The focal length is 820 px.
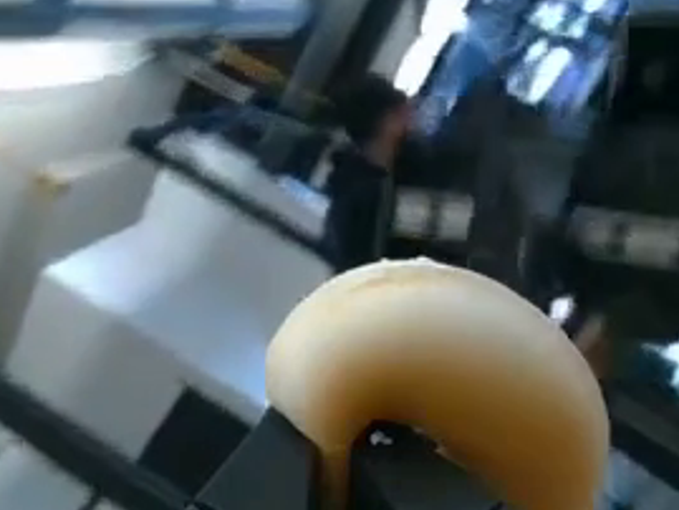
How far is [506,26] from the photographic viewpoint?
4284mm

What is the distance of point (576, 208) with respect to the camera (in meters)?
0.263

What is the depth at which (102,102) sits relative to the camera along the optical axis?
12.479ft

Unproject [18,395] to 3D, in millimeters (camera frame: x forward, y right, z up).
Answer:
(639, -261, -114)

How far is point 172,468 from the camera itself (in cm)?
334.8

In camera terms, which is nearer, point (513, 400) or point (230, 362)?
point (513, 400)

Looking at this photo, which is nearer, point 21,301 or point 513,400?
point 513,400

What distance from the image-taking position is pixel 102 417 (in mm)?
3464

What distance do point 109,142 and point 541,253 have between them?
3.974 m

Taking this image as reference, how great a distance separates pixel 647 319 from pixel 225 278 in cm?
380.3

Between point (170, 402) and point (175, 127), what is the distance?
1640mm

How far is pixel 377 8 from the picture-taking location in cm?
441.3

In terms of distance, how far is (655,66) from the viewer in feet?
0.891

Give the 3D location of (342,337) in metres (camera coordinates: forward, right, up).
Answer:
(0.089, 0.000, -0.009)

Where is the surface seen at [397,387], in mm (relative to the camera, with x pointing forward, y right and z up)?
(88, 6, -14)

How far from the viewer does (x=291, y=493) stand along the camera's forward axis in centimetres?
7.6

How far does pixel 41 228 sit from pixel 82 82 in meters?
0.687

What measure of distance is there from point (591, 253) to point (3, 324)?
3707mm

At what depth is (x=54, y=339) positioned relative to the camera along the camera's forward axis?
349.8cm

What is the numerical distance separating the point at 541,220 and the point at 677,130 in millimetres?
57
